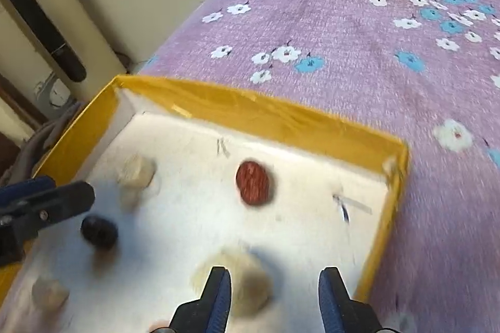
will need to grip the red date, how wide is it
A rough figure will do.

0.02m

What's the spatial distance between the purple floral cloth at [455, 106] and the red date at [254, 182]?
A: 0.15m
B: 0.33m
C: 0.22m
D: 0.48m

A: 0.15m

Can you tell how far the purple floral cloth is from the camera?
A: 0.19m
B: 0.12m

A: 0.19m

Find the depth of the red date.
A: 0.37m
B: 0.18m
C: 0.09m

B: 0.18m

